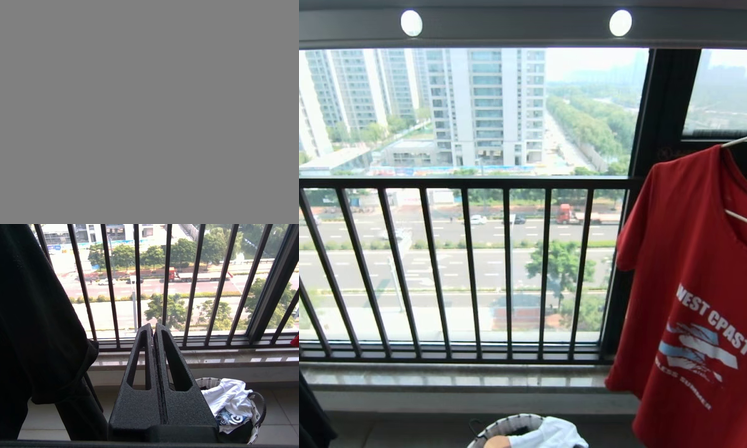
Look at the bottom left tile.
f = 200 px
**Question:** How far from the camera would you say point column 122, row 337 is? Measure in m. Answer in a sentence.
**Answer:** Measured from the camera, point column 122, row 337 is 1.247 m away.

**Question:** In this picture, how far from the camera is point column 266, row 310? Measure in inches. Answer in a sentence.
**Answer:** From where the picture was taken, point column 266, row 310 is about 44.9 in away.

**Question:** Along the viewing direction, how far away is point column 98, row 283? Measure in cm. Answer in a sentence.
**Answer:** In this image, the depth of point column 98, row 283 is roughly 99.4 cm.

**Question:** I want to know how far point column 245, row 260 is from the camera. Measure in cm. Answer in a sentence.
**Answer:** Seen from the camera, point column 245, row 260 lies at a depth of 96.2 cm.

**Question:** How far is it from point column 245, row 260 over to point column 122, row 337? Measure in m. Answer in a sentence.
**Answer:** A string stretched from point column 245, row 260 to point column 122, row 337 would measure 0.758 m.

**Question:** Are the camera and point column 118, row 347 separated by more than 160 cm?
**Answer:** Nope

